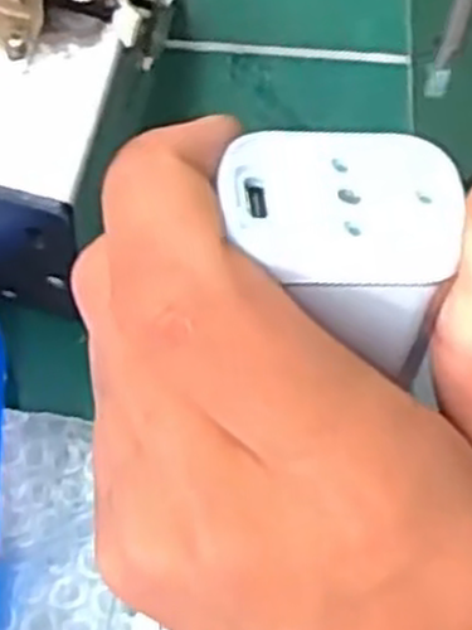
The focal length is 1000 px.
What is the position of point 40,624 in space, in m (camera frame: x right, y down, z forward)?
(-0.053, 0.084, 0.263)

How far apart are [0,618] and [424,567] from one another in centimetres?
14.2

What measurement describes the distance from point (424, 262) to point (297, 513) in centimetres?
4.3

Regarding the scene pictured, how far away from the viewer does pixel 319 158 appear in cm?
16.7

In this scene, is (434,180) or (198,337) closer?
(198,337)

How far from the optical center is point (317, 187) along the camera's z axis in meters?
0.163

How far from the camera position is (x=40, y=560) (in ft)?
0.885

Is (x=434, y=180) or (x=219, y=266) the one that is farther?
(x=434, y=180)

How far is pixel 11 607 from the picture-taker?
0.260 m

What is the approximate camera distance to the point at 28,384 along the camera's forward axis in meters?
0.292

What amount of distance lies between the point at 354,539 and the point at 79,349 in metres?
0.161

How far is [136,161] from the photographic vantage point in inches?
6.11

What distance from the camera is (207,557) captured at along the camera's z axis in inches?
6.47

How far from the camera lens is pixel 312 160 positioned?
0.548 ft

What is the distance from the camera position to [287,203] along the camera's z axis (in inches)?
6.31

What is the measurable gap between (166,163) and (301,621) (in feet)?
0.257

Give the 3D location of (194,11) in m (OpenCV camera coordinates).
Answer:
(-0.014, -0.098, 0.341)

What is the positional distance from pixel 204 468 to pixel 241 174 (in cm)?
4.7

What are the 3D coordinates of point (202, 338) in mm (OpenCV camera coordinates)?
(-5, 3, 144)

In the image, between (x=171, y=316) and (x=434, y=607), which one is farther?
(x=434, y=607)
